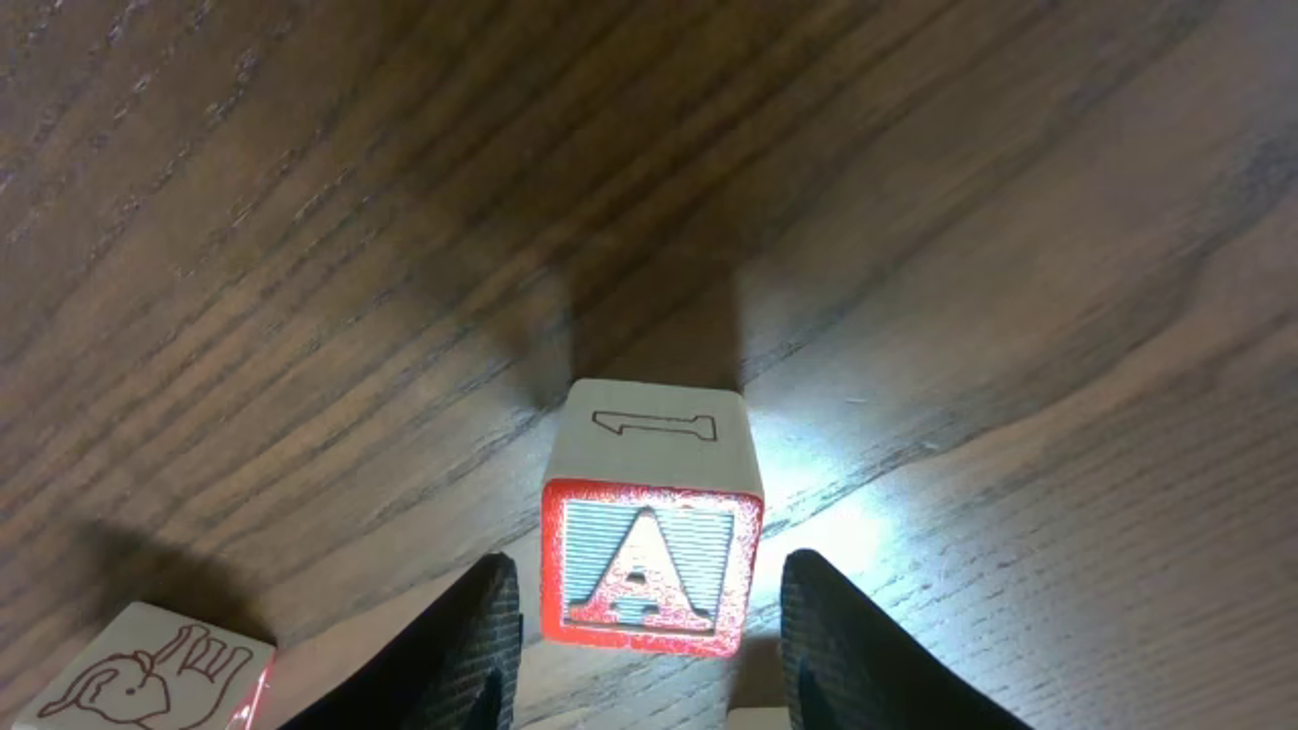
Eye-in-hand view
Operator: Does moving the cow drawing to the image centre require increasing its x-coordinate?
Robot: yes
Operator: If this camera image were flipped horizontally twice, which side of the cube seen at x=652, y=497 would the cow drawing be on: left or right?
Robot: left
